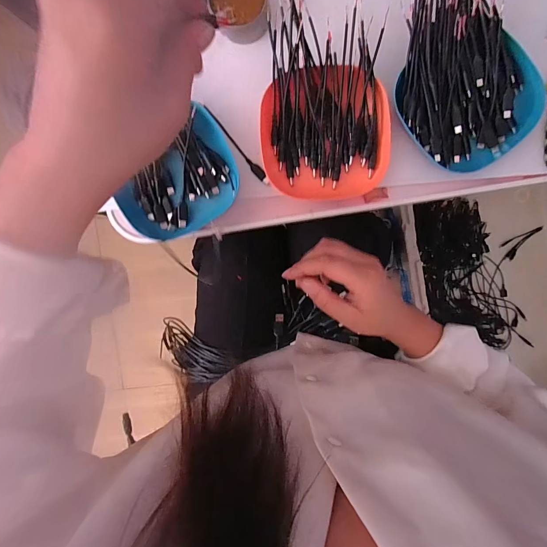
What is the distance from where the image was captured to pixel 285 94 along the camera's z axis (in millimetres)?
351

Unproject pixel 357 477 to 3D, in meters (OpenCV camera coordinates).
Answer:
(0.055, 0.129, 0.195)

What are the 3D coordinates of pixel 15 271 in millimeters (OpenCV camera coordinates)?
(-141, -1, 196)

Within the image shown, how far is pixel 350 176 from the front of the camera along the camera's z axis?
363 millimetres

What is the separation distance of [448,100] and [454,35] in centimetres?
5.9

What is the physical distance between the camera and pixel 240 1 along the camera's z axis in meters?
0.354

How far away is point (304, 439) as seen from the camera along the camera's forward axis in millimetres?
225

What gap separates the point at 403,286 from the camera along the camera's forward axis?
0.769m

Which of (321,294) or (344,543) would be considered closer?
(344,543)

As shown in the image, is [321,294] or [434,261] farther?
[434,261]

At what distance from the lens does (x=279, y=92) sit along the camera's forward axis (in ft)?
1.149

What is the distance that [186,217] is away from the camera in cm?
39.5

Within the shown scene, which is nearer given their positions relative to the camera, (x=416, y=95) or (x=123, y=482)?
(x=123, y=482)

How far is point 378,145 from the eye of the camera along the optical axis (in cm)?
35.0

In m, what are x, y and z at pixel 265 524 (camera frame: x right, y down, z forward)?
(-0.003, 0.140, 0.177)

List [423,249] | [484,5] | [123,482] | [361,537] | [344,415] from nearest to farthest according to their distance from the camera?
[361,537] < [123,482] < [344,415] < [484,5] < [423,249]

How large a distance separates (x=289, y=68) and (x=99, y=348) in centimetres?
91.0

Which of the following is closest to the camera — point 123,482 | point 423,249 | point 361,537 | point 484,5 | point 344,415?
point 361,537

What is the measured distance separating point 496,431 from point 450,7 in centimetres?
39.3

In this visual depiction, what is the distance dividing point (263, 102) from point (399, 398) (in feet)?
1.061

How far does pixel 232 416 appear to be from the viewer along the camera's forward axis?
245mm

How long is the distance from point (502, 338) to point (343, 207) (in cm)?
72.1

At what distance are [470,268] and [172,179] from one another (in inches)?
29.39
